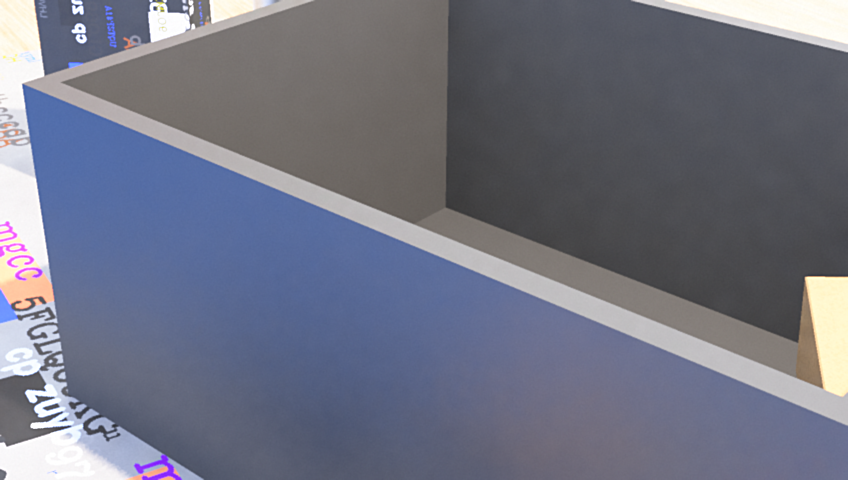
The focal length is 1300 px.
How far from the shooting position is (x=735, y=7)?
329.1 cm

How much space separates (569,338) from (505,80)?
0.38 meters

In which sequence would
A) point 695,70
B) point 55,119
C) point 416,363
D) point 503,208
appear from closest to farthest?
1. point 416,363
2. point 55,119
3. point 695,70
4. point 503,208

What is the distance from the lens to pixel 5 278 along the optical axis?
77.1cm

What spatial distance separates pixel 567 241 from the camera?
79.0 cm

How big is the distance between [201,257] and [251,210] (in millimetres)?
47

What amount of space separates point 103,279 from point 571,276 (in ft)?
0.95

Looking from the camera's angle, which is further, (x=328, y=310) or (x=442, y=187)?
(x=442, y=187)

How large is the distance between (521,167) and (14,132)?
1.324 ft

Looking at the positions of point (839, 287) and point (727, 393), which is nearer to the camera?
point (727, 393)

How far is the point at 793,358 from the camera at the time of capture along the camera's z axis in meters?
0.69

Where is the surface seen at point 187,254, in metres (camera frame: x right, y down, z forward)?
(-0.100, 0.006, 0.546)

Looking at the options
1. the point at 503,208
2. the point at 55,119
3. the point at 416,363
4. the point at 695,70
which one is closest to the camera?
the point at 416,363

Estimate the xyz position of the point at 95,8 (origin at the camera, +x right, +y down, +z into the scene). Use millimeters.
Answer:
(-207, -146, 816)

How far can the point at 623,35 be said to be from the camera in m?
0.71

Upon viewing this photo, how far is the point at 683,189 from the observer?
72.0cm

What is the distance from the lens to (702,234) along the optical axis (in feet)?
2.37

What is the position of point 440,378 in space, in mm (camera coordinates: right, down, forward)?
(6, 50, 466)

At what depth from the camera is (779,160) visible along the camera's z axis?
674mm

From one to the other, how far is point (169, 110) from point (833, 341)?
33.4cm

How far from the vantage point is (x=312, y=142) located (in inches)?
28.75

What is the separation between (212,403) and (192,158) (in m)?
0.12

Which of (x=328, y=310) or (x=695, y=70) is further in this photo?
(x=695, y=70)
